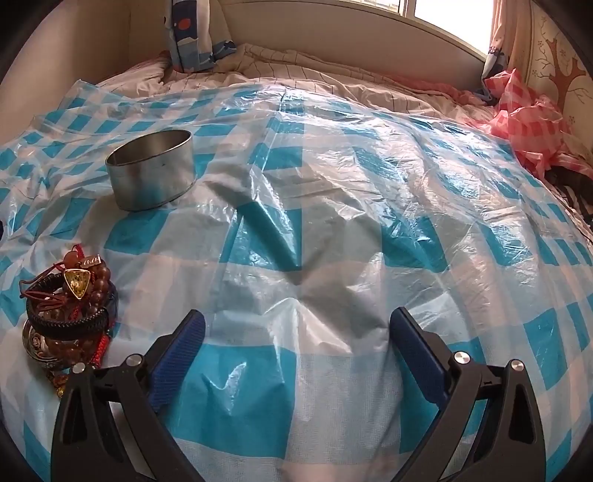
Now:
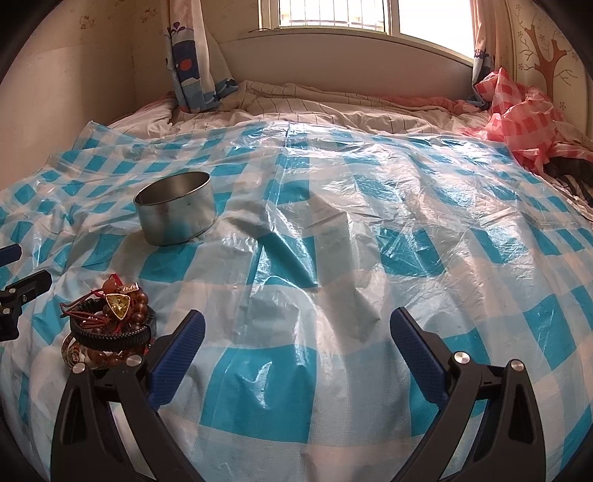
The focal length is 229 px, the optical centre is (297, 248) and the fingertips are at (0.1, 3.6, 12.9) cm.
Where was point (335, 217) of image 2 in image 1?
[329, 192]
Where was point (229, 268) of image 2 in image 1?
[201, 240]
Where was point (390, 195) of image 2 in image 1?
[392, 173]
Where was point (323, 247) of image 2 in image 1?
[312, 222]
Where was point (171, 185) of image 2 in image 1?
[147, 144]
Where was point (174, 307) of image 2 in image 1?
[138, 284]
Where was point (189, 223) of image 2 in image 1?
[163, 186]
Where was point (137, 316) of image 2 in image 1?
[96, 296]
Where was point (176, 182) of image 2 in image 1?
[153, 140]
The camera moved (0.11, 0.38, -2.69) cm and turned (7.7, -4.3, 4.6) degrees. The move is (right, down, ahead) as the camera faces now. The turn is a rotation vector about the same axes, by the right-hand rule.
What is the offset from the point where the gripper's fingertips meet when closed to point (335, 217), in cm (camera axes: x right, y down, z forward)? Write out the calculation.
Match in image 1: (329, 192)
Lens distortion: small
Without the rotation = (329, 192) rotated by (-7.7, 4.3, -4.6) degrees = (342, 220)
Parallax in x = 342 - 335 = 7 px, too small to triangulate
Depth: about 20.7 cm
Right of the camera = (x - centre x) * depth / focal length = (335 - 297) * 20.7 / 229 = 3.4 cm
Down from the camera = (y - centre y) * depth / focal length = (217 - 248) * 20.7 / 229 = -2.8 cm
Offset = (right, down, depth) - fingertips = (3.4, -2.8, 20.7) - (0.1, 3.6, 12.9) = (3.3, -6.4, 7.8) cm
If I closed now, would that point be between the fingertips? no
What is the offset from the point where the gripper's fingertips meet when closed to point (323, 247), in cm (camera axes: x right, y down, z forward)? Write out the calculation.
Match in image 1: (312, 222)
Lens distortion: small
Without the rotation = (312, 222) rotated by (-7.7, 4.3, -4.6) degrees = (328, 251)
Parallax in x = 328 - 323 = 5 px, too small to triangulate
Depth: about 18.8 cm
Right of the camera = (x - centre x) * depth / focal length = (323 - 297) * 18.8 / 229 = 2.1 cm
Down from the camera = (y - centre y) * depth / focal length = (247 - 248) * 18.8 / 229 = -0.1 cm
Offset = (right, down, depth) - fingertips = (2.1, -0.1, 18.8) - (0.1, 3.6, 12.9) = (2.0, -3.7, 5.9) cm
If I closed now, would that point be between the fingertips? no
